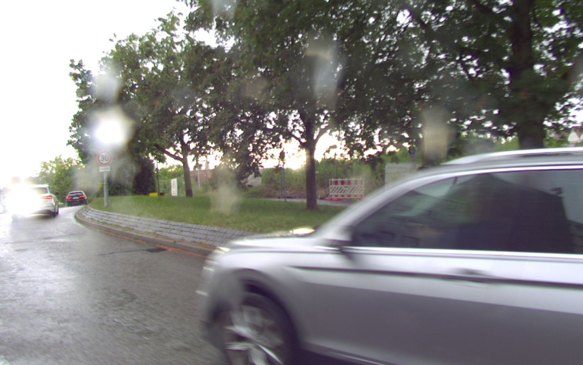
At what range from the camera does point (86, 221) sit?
16.1 metres

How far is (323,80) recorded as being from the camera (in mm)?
9777

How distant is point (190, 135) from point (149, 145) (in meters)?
8.84

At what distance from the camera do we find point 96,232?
12.8 meters

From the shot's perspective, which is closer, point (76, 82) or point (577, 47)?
point (577, 47)

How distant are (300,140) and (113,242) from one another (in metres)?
8.42

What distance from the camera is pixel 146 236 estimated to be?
34.3 ft

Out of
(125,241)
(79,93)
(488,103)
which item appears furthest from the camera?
(79,93)

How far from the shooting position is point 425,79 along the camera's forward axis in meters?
8.92

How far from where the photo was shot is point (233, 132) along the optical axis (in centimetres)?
1371

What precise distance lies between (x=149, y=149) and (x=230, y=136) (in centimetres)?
1035

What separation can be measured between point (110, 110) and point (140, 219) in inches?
391

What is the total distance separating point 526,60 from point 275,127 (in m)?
8.53

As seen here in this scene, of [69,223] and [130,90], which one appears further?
[130,90]

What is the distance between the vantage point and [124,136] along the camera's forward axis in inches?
798

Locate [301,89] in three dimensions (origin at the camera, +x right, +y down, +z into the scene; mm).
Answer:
(222, -2036, 9746)

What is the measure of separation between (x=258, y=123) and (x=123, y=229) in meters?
5.02

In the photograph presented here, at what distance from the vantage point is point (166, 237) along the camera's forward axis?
32.3 feet

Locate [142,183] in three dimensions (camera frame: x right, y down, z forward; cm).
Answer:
(-1169, 10, 3371)

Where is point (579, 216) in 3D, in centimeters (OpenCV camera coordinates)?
(166, 19, 261)

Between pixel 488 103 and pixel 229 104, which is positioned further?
pixel 229 104

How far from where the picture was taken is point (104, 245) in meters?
10.3

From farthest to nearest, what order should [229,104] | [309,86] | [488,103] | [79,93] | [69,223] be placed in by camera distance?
[79,93] → [69,223] → [229,104] → [309,86] → [488,103]
